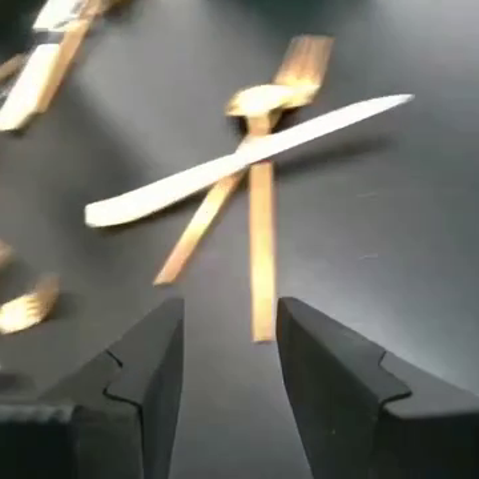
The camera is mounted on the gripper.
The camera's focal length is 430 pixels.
Input: From the wrist camera, does the gold fork at 21,313 show up left or right of the gripper?
Output: Left.
Input: How far do I shift left or right to line up with the white knife at 128,206? Roughly is fine.
Output: Left 6 cm.
Input: Would a 10 cm advance of the TCP along its approach vector fall short of the white knife at 128,206? Answer yes or no.
Output: Yes.
Input: What's the camera depth reading for the gold fork at 21,313? Roughly is fine.
Output: Around 30 cm.
